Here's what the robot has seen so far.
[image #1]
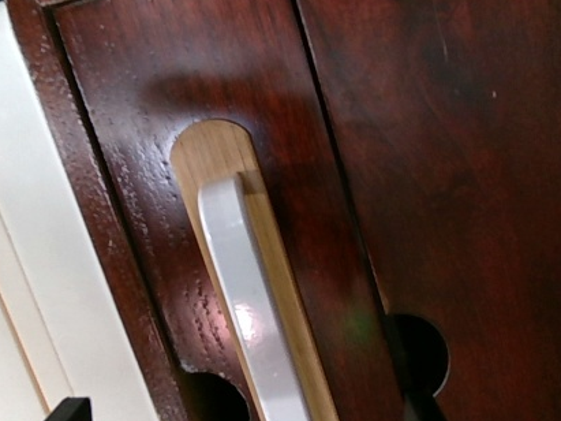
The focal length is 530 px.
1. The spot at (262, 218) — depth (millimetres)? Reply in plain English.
The spot at (262, 218) is at a depth of 189 millimeters.
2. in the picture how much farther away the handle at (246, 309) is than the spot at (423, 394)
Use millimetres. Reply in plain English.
The handle at (246, 309) sits deeper in the scene than the spot at (423, 394), by 23 millimeters.
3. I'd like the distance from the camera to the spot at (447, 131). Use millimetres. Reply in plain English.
In camera coordinates, the spot at (447, 131) has a depth of 189 millimeters.
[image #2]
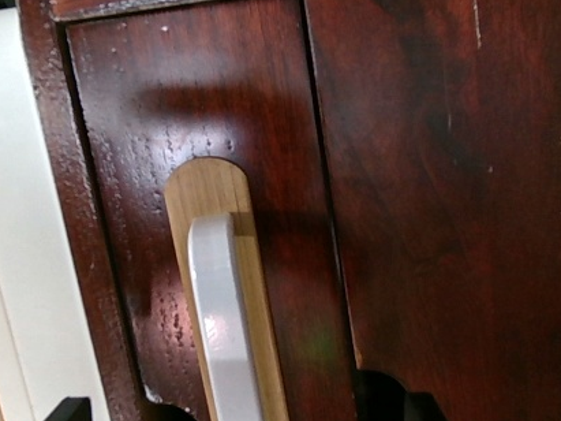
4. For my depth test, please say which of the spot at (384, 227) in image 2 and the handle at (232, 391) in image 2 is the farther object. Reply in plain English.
Depth comparison of the spot at (384, 227) in image 2 and the handle at (232, 391) in image 2: the farther is the spot at (384, 227) in image 2.
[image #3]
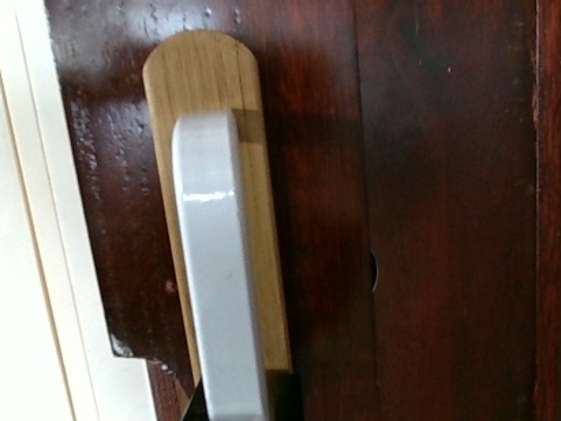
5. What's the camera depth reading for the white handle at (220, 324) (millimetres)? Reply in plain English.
From the viewpoint of this photo, the white handle at (220, 324) is 123 millimeters away.
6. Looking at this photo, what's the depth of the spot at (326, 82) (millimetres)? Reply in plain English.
From the viewpoint of this photo, the spot at (326, 82) is 139 millimeters away.
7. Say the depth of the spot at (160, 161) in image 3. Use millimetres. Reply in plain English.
The photo places the spot at (160, 161) in image 3 at a depth of 136 millimeters.
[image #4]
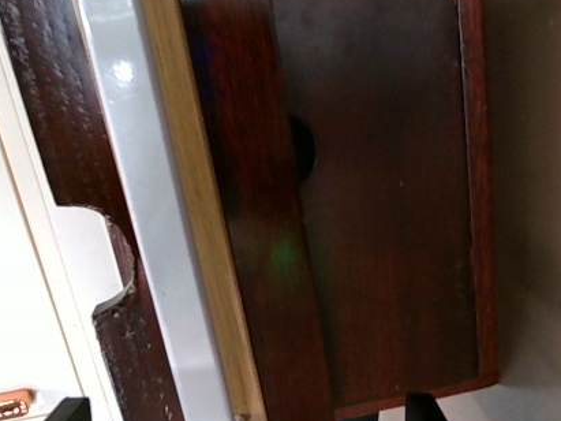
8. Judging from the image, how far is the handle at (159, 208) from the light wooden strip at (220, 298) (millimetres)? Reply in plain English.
The distance from the handle at (159, 208) to the light wooden strip at (220, 298) is 39 millimeters.
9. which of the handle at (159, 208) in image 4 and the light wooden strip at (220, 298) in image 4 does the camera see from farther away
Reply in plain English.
Of the pair the handle at (159, 208) in image 4 and the light wooden strip at (220, 298) in image 4, the one farther out is the light wooden strip.
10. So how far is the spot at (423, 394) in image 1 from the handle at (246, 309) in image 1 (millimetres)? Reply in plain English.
As the crow flies, the spot at (423, 394) in image 1 to the handle at (246, 309) in image 1 is 58 millimeters.
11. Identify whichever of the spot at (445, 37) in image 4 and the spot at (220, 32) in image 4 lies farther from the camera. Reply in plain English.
Checking the spot at (445, 37) in image 4 against the spot at (220, 32) in image 4, the farther from the camera turns out to be the spot at (445, 37) in image 4.
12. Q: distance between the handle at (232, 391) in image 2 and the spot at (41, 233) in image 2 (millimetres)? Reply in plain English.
Measured point to point, the handle at (232, 391) in image 2 and the spot at (41, 233) in image 2 are 88 millimeters apart.
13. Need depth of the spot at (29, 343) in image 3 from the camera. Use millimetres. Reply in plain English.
Looking through the camera, the spot at (29, 343) in image 3 is about 257 millimeters away.
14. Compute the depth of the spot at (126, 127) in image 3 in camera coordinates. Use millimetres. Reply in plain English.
From where the picture was taken, the spot at (126, 127) in image 3 is about 141 millimeters away.
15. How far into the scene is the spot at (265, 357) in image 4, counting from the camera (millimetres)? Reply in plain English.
The estimated depth of the spot at (265, 357) in image 4 from the camera is 196 millimeters.
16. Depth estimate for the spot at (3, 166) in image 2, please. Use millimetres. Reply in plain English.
Looking through the camera, the spot at (3, 166) in image 2 is about 184 millimeters away.
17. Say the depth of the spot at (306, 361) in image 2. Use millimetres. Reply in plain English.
Seen from the camera, the spot at (306, 361) in image 2 lies at a depth of 200 millimeters.
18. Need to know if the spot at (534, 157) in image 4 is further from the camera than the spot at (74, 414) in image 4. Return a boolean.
True
